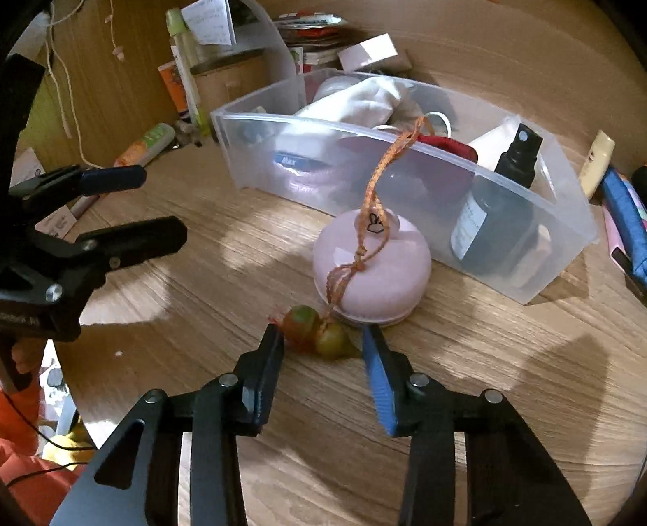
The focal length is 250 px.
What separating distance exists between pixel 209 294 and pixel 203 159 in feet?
0.66

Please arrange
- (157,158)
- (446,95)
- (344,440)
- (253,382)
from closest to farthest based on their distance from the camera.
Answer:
(253,382)
(344,440)
(446,95)
(157,158)

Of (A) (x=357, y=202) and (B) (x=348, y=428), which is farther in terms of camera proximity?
(A) (x=357, y=202)

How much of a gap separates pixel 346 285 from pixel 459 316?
0.07 m

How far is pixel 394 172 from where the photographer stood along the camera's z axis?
4.79 inches

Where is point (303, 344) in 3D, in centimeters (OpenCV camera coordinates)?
(-0.9, 3.8, 11.6)

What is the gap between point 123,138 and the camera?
0.871 feet

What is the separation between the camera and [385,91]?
129 millimetres

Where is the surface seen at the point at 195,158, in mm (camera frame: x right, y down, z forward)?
(-161, -133, 273)

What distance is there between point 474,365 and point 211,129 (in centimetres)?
35.2

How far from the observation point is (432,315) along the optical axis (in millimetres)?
131

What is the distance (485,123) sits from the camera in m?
0.18

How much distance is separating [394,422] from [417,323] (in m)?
0.08

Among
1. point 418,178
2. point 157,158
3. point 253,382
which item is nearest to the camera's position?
point 253,382

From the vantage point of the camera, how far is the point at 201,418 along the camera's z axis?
56 millimetres

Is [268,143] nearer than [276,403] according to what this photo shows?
No

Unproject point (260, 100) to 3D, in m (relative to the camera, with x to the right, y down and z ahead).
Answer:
(-0.053, -0.139, 0.180)

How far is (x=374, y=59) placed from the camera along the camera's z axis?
0.717ft

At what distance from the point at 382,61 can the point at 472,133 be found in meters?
0.13

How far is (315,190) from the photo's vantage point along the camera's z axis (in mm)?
170

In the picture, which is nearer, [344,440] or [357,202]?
[344,440]

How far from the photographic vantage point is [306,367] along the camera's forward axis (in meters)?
0.12

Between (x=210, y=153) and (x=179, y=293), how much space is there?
20.4cm
